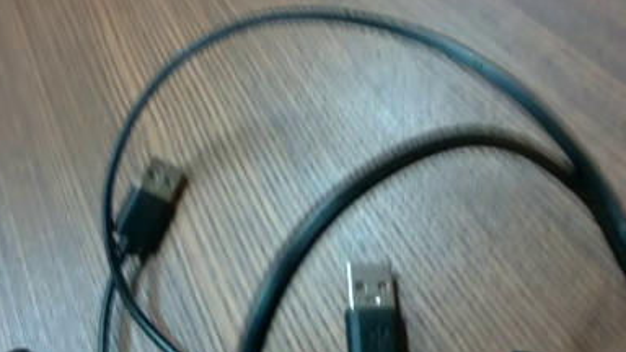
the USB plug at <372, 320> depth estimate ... 139 millimeters
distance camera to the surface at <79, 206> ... 195 millimeters
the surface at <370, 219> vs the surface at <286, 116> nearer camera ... The surface at <370, 219>
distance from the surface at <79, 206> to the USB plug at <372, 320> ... 121 millimeters
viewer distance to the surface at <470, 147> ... 160 millimeters
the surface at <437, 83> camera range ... 173 millimeters
